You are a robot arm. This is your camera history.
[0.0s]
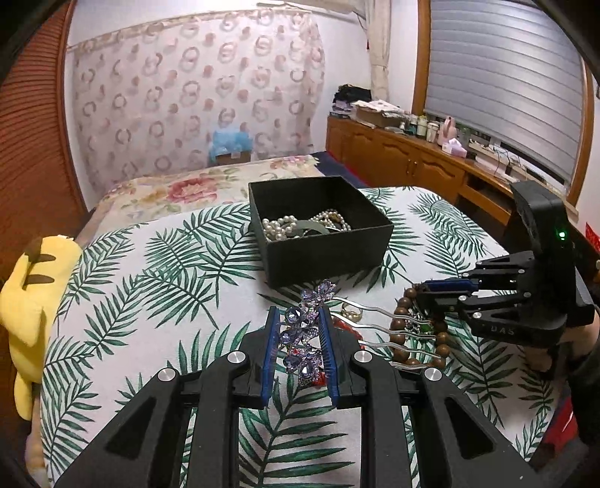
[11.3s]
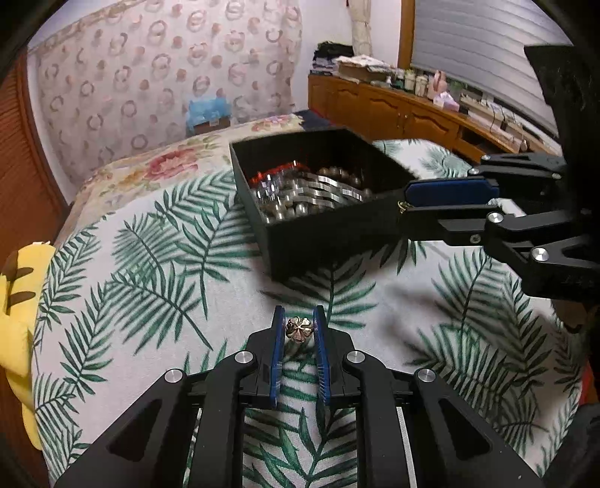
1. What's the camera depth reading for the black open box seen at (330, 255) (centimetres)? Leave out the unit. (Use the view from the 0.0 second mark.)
21.1
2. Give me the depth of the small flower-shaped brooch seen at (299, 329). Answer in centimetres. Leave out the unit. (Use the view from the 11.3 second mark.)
12.6
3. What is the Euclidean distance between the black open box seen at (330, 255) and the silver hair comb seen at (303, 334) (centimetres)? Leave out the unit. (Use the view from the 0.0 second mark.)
10.5
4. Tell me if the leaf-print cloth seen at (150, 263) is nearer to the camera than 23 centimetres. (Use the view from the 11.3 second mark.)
Yes.
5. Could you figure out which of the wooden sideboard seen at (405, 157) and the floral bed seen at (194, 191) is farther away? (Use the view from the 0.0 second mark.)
wooden sideboard
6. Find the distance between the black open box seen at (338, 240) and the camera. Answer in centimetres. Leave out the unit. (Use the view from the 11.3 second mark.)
15.3
